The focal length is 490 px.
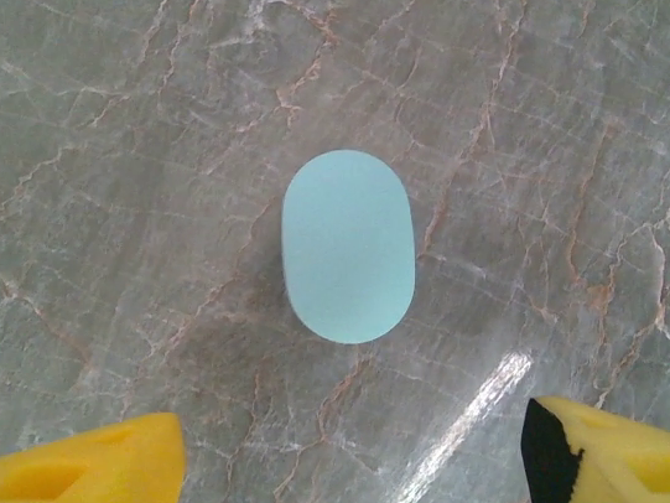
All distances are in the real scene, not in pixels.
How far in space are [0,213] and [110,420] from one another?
0.08 meters

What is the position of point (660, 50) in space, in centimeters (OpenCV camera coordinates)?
(13.3, -8.2, 19.3)

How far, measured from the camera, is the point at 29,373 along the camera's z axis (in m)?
0.16

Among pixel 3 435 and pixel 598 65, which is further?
pixel 598 65

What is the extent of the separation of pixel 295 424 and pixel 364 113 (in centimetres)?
11.2

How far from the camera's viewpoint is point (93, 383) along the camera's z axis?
159mm

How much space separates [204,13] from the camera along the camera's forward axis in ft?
0.56

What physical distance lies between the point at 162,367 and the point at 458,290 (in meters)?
0.11

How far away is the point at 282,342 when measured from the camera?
0.17m

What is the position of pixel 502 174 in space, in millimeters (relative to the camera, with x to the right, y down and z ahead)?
(63, -29, 181)

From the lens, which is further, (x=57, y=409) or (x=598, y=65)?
(x=598, y=65)

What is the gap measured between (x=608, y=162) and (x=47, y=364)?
0.21 meters

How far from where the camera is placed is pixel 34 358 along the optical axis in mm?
157

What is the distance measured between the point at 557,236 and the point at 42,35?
0.641 ft

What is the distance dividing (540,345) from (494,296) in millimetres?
25

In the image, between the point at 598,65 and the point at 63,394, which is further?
the point at 598,65

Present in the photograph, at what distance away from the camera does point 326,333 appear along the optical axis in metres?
0.15

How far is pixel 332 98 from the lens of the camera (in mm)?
174

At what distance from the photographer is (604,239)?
0.606 ft

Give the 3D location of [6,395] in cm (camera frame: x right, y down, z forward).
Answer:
(-10.4, 4.6, 15.6)

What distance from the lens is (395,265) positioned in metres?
0.15
